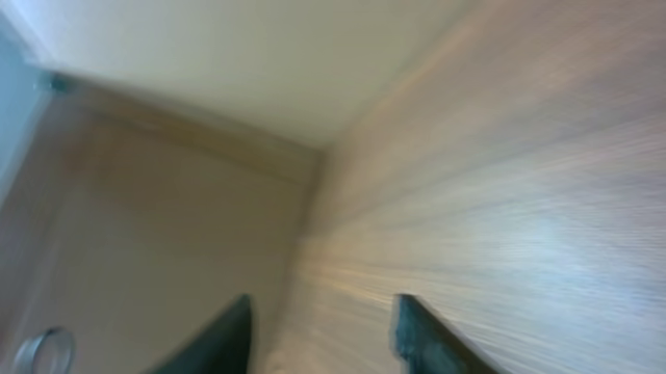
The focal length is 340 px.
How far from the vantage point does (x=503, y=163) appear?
302 millimetres

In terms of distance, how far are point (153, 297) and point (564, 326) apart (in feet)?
2.935

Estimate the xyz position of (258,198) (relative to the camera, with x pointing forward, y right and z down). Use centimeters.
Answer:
(96.1, -20.1, 3.6)

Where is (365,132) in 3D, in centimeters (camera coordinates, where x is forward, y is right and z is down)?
(68.9, 7.4, -11.0)

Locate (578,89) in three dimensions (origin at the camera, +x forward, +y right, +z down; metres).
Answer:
(0.252, 0.188, -0.073)

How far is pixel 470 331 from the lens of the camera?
0.277 meters

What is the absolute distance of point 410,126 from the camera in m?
0.503

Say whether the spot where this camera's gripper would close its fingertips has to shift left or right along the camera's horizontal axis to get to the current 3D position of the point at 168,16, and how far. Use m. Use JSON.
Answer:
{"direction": "left", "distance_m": 0.289}

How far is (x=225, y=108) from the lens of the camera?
91.5 cm

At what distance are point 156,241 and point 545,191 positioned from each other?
2.892ft

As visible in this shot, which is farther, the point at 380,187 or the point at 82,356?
the point at 82,356

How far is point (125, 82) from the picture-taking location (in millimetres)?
904

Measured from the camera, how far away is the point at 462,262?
1.021 feet

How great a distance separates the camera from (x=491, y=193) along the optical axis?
304 mm

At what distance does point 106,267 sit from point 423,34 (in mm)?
882

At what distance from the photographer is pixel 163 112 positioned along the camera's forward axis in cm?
92.1

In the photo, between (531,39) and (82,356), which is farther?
(82,356)

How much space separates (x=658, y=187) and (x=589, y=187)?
3.7cm

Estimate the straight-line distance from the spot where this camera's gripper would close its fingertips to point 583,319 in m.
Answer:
0.190

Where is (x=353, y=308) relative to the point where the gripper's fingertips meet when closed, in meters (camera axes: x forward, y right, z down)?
(0.401, 0.035, 0.144)

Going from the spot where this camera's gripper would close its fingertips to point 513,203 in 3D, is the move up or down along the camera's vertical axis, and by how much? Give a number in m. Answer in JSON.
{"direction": "up", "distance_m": 0.021}

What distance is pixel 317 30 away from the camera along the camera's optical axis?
548 millimetres

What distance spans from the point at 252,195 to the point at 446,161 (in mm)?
674

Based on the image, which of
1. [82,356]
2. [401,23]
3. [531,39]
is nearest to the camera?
[531,39]

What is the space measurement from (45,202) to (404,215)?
2.897ft

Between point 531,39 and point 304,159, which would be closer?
point 531,39

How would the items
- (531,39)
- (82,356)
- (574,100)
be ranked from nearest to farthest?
(574,100)
(531,39)
(82,356)
